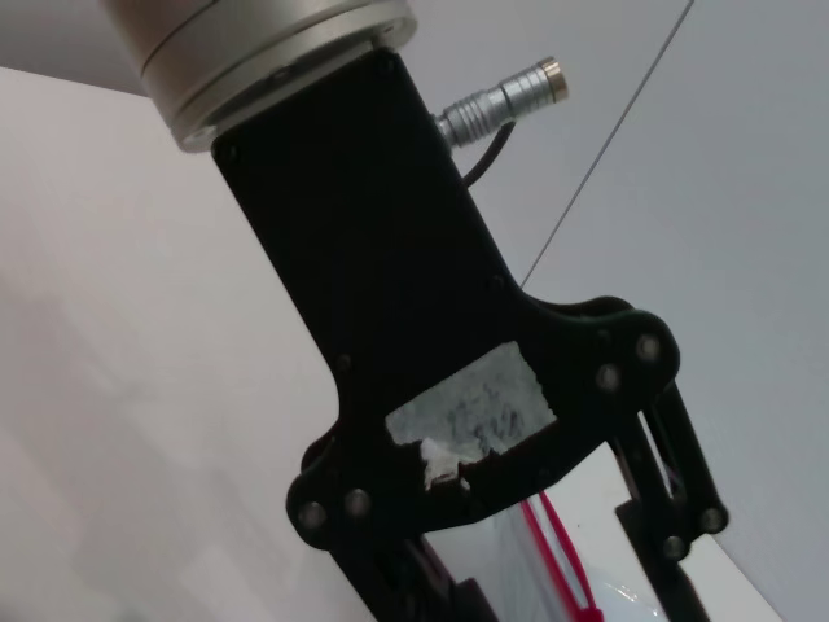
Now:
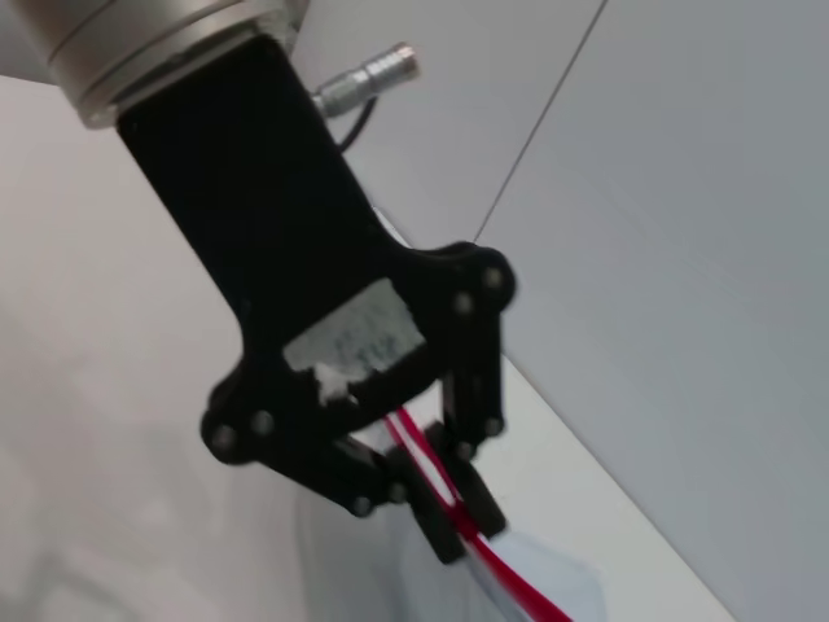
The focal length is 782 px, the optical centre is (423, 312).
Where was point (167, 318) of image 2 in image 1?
[232, 323]
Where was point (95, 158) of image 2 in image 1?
[163, 162]
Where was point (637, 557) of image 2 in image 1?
[703, 585]
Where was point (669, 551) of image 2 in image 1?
[735, 579]
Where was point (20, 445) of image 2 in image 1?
[89, 449]
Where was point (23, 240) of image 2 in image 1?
[94, 242]
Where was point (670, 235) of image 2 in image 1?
[746, 251]
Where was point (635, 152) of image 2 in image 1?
[710, 164]
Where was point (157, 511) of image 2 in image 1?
[222, 519]
